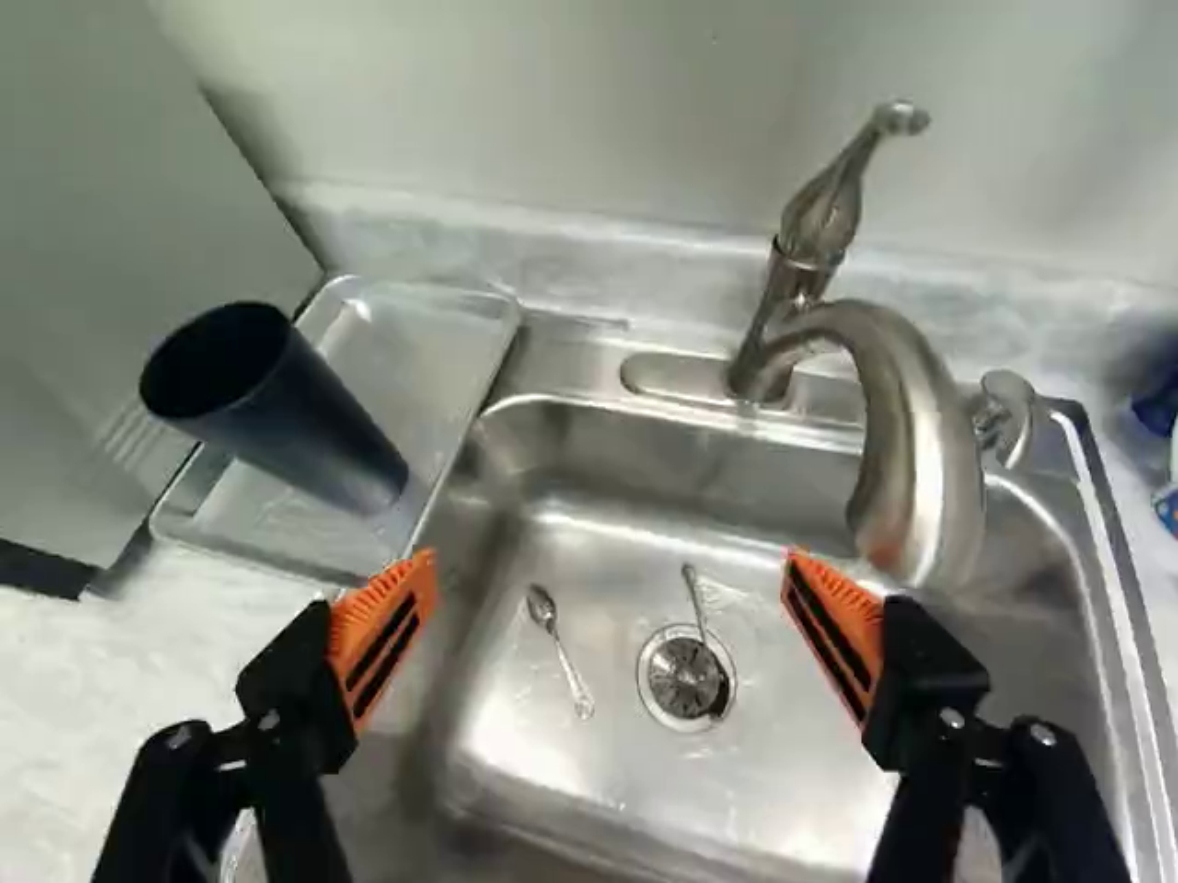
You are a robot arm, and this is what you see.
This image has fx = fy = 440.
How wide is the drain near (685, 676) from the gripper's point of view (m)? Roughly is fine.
Just about 0.11 metres.
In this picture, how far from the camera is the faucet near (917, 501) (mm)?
The depth is 175 millimetres.
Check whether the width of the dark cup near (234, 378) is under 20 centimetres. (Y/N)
Y.
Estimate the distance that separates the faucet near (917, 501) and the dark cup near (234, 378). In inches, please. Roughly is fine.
It's about 16 inches.
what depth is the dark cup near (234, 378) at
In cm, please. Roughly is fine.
Close to 30 centimetres.
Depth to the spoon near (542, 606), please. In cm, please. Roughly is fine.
I'd say 54 centimetres.
